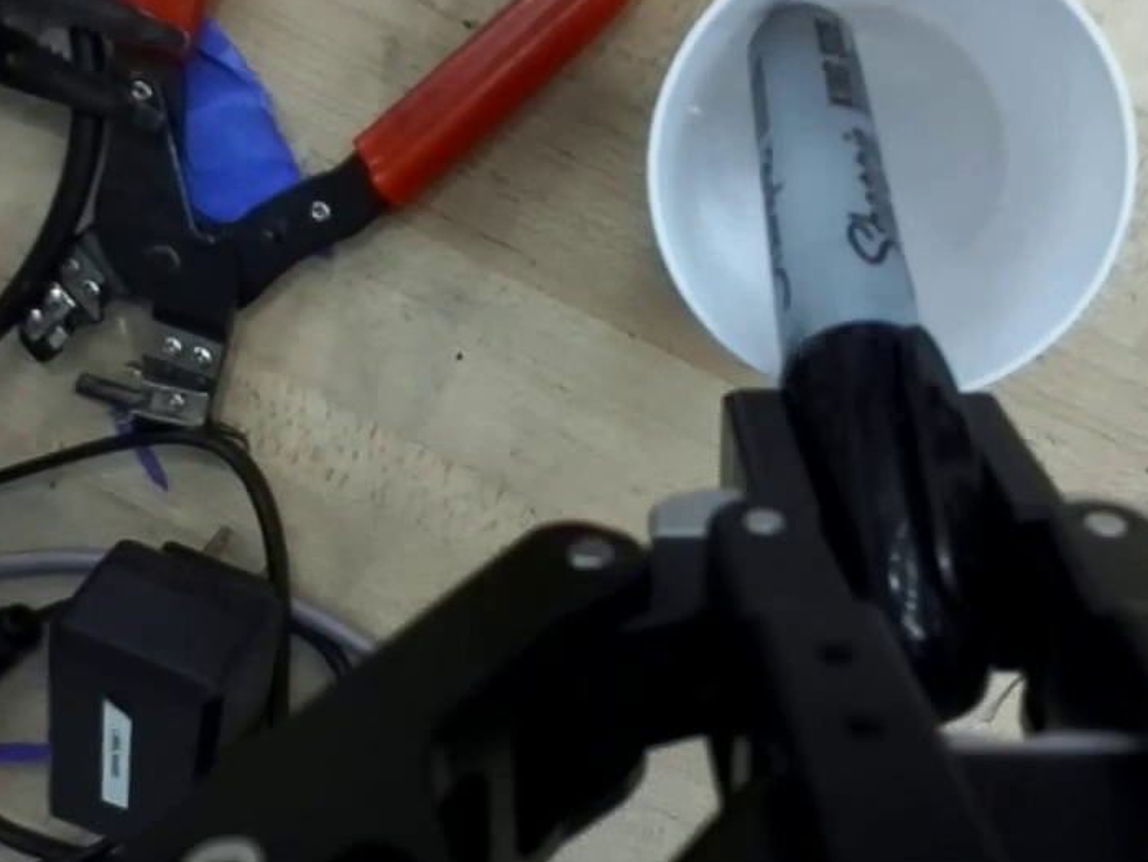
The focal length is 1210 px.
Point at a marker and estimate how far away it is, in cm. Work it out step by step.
Position in the image: (859, 288)
Opposite edges: (762, 191), (885, 177)
Apparent size = √((885 - 762)² + (191 - 177)²) = 124 px
Actual size ≈ 1.9 cm
Distance from the camera = focal length · actual size / apparent size = 1210 · 1.9 / 124 = 18.5 cm
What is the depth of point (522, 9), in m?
0.25
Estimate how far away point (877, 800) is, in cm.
7.9
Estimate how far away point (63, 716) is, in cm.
25.6
